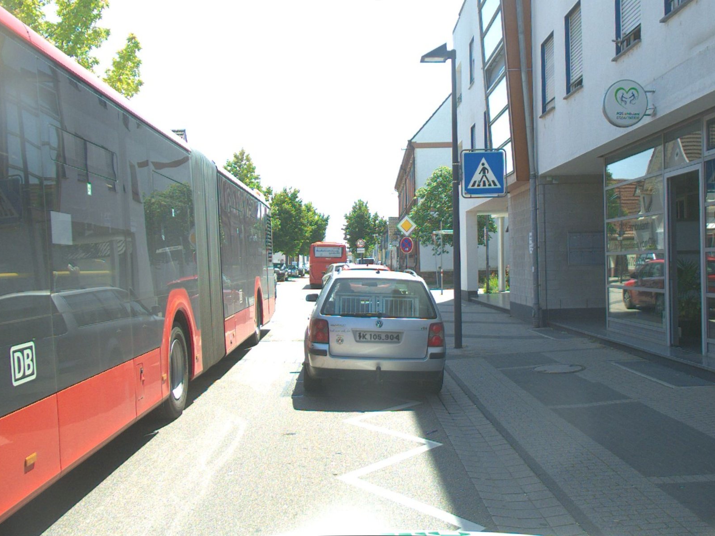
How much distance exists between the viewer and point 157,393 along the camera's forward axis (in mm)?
6474

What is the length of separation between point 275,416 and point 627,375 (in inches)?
180

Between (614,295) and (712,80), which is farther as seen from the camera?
(614,295)

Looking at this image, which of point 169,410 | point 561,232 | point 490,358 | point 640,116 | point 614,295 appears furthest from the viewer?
point 561,232

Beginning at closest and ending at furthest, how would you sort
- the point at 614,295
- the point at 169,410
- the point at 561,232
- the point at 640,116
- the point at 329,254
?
1. the point at 169,410
2. the point at 640,116
3. the point at 614,295
4. the point at 561,232
5. the point at 329,254

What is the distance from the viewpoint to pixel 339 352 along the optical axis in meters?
7.99

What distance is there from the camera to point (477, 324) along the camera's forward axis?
17113mm

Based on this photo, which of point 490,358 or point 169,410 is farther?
point 490,358

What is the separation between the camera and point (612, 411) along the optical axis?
729 centimetres

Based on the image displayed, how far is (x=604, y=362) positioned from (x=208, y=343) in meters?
5.49

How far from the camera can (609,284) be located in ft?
42.3

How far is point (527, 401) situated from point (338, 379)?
2129mm

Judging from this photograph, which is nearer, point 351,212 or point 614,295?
point 614,295

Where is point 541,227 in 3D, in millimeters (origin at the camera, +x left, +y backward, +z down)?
(-4047, -15722, -856)

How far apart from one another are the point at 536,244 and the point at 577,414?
8.93m

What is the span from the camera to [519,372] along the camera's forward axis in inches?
392

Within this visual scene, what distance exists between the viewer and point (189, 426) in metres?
7.09

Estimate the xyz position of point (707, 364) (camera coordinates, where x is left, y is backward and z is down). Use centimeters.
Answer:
(-424, -865, 112)

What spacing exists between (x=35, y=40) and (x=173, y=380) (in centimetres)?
368

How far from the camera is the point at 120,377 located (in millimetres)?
5498

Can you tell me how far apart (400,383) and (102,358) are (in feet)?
12.8

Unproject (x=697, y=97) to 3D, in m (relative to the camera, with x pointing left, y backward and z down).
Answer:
(-4.04, -8.45, -1.93)

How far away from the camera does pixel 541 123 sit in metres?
15.4
